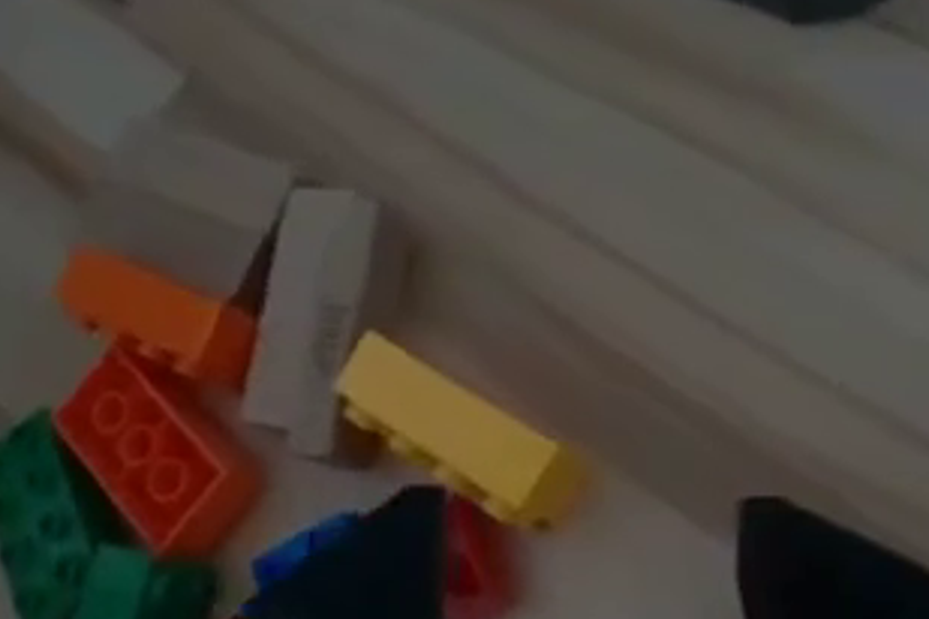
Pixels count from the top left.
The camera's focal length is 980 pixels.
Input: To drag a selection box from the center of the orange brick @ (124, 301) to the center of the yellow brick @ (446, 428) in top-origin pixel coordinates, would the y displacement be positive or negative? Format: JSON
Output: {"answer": "positive"}
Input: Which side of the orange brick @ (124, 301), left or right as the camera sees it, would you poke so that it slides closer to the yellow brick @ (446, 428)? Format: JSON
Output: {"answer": "left"}
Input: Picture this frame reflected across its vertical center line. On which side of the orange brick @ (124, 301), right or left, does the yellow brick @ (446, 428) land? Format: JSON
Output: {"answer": "left"}
